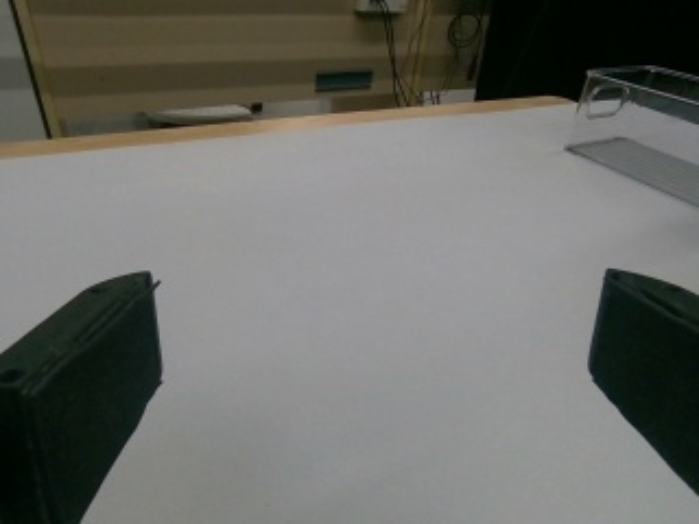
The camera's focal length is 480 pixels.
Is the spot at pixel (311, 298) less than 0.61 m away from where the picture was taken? yes
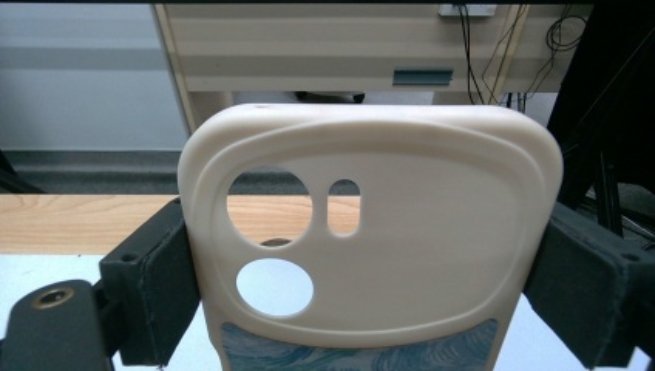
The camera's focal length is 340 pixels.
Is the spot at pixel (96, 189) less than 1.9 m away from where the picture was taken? yes
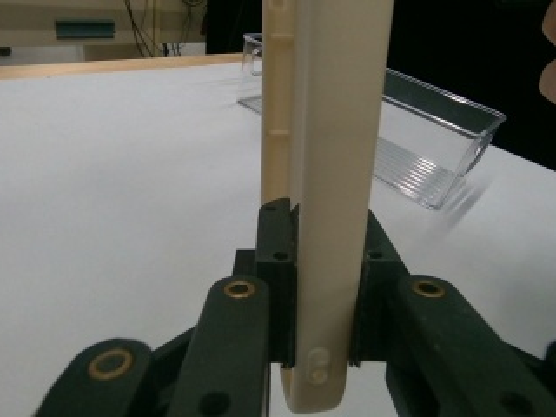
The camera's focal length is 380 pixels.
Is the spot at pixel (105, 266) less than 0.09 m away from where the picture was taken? no
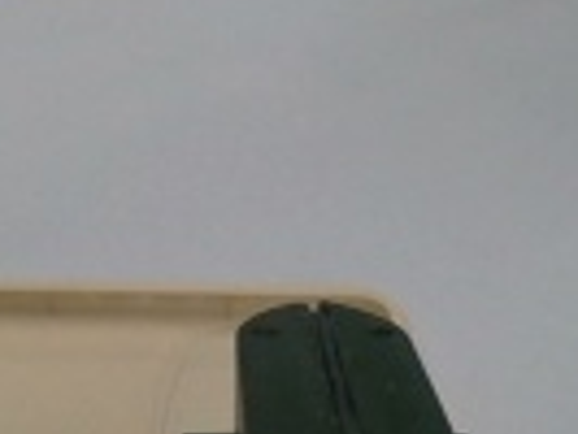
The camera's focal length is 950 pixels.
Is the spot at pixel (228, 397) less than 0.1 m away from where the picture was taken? no
